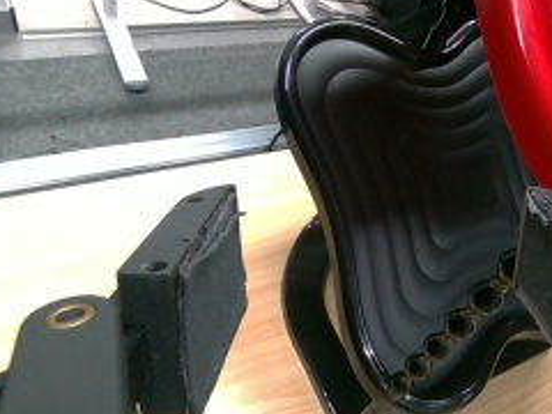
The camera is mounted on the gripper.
[request] I want to know how far the spot at (497, 24) is from the camera. Report lengths in inches. Leave out the unit.
[reply] 7.0
[request] How far does the spot at (258, 31) lie from the point of view of this shot? Report lengths in inches. Leave out the unit.
[reply] 76.7
[request] How far back from the lens is the spot at (339, 88)? Report lengths in inches. Leave out the unit.
[reply] 14.6
[request] Compute the depth difference, the spot at (136, 139) minus the spot at (164, 396). Report lengths in inches. Leave out the unit.
[reply] 54.5
[request] Say the depth of the spot at (235, 1). Report lengths in inches. Leave out the unit.
[reply] 80.5
[request] Please tell me the depth of the spot at (150, 180) as seen from the camera. Report lengths in inches. Leave out the unit.
[reply] 21.3
[request] Say how far the spot at (136, 139) is from the spot at (339, 88). Report lengths in inches. Leave out the unit.
[reply] 46.3
